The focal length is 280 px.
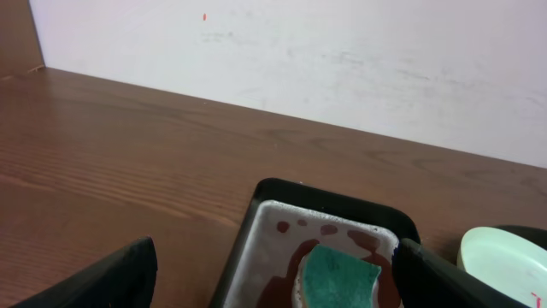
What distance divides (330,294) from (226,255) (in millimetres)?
110

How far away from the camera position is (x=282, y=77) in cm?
55.8

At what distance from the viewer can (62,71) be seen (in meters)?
0.606

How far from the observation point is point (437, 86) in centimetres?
54.7

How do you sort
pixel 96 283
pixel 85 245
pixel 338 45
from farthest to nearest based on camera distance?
pixel 338 45 → pixel 85 245 → pixel 96 283

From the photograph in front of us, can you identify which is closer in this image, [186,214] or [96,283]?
[96,283]

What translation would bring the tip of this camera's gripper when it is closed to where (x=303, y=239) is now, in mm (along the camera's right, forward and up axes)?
(32, 215, -60)

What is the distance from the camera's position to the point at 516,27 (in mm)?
484

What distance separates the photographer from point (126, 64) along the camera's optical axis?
22.99 inches

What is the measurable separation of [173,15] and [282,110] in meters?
0.279

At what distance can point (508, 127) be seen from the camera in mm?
582

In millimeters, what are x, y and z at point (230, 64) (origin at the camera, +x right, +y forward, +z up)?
(-91, 556, 180)

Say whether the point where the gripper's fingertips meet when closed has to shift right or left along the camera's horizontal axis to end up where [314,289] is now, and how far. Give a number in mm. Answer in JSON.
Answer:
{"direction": "right", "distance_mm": 36}

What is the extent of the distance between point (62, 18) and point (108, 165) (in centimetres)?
38.5

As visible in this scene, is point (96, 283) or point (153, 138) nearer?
point (96, 283)

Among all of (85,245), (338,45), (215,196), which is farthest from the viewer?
(338,45)

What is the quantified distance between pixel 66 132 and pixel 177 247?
290mm

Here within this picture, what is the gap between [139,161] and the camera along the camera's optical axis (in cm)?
39.3

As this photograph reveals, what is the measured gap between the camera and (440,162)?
21.89 inches

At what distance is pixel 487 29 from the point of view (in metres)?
0.489

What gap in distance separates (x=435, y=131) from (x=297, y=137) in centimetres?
31.1

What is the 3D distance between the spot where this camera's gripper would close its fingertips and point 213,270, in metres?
0.199

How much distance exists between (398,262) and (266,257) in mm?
206

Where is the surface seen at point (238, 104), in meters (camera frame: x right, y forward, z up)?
(-0.081, 0.601, 0.108)

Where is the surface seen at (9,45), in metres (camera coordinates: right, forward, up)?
(-0.523, 0.542, 0.214)

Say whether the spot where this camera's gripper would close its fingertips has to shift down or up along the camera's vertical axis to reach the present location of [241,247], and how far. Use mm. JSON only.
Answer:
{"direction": "down", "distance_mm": 61}

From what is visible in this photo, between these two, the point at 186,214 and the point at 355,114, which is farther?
the point at 355,114
